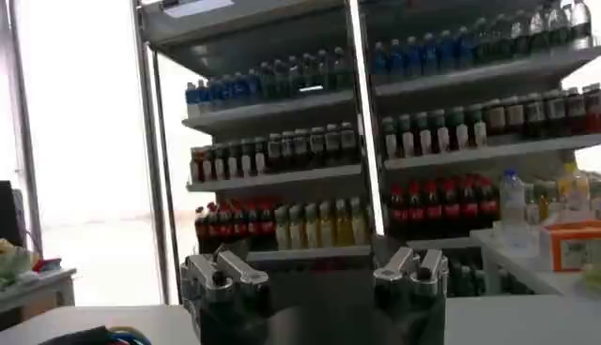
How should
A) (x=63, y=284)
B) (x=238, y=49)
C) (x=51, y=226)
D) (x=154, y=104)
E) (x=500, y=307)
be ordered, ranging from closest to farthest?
(x=500, y=307) → (x=63, y=284) → (x=238, y=49) → (x=154, y=104) → (x=51, y=226)

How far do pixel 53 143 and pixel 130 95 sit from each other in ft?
2.839

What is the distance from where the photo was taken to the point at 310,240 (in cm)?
143.5

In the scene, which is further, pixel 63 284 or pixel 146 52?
pixel 146 52

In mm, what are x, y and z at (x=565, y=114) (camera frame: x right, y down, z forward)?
(1041, -253, 1224)

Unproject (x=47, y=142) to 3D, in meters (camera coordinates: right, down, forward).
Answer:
(-2.175, -0.302, 2.607)

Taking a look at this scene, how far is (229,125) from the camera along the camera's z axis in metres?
1.712

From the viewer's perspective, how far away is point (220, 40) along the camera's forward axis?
5.092 ft

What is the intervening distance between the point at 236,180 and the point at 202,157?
0.228m

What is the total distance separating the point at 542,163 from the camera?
4.975 feet

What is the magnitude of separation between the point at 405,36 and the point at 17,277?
2005 millimetres

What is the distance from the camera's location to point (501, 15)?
136.2cm

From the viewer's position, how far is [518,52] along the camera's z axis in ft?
4.312

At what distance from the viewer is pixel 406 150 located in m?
1.367

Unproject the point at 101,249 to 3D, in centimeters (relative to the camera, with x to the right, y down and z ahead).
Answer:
(-163.8, 57.7, 249.8)

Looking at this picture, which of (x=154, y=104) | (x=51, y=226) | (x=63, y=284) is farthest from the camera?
(x=51, y=226)

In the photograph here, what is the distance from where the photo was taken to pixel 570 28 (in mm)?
1248

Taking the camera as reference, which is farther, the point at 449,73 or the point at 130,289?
the point at 130,289

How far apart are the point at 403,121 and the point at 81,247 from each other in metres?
2.693

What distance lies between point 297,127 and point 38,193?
2428mm

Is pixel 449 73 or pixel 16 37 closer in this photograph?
pixel 449 73

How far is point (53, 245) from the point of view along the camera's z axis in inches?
102.77

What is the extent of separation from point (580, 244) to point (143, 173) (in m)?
2.531
